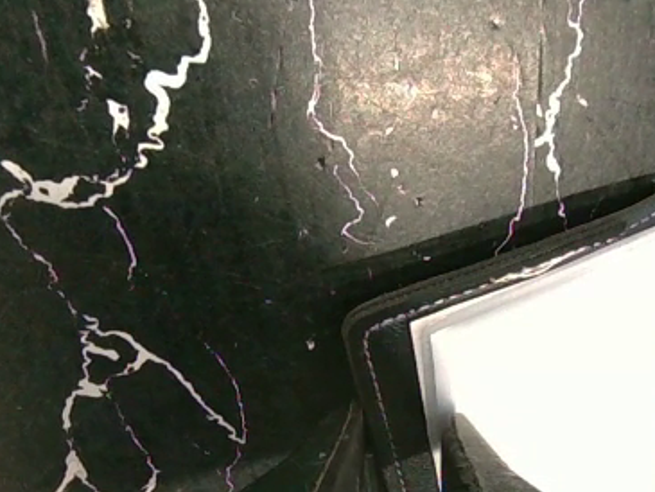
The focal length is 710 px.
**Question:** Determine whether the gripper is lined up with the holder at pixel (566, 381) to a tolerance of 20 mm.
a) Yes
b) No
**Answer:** b

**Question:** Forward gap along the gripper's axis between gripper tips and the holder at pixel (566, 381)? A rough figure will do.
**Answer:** 9 mm.

